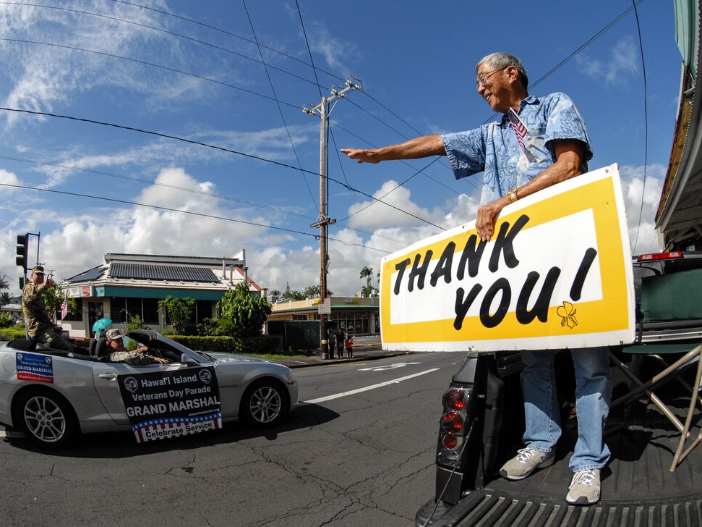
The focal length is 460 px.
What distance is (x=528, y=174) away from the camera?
2.42 metres

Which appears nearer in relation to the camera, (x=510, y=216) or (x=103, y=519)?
(x=510, y=216)

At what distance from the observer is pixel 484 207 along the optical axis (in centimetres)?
219

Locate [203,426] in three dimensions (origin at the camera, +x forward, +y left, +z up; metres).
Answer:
(5.23, 1.67, -1.83)

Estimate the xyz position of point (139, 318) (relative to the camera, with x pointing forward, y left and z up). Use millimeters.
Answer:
(27170, 12390, -3202)

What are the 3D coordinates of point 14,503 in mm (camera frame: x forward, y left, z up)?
(3419, 2478, -1767)

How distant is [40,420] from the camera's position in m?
4.75

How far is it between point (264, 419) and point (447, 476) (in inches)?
157

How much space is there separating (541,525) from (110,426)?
15.0ft

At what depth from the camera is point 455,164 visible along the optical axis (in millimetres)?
2825

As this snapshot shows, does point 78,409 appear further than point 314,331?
No

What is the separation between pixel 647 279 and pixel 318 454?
362 centimetres

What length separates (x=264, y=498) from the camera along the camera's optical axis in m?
3.57

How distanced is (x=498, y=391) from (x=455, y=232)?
2.64 feet

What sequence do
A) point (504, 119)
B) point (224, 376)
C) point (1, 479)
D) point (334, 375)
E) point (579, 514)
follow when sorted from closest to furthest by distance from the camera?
point (579, 514) → point (504, 119) → point (1, 479) → point (224, 376) → point (334, 375)

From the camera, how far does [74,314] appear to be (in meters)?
28.7

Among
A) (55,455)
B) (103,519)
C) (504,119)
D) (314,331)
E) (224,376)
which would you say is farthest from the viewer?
(314,331)

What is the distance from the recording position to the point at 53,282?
23.5 ft

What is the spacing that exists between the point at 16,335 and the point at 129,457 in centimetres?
2154

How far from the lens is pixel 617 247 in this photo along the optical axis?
173 centimetres

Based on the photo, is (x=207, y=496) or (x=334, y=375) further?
(x=334, y=375)

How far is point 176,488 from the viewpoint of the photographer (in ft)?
12.4

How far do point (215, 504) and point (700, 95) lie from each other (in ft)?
26.1
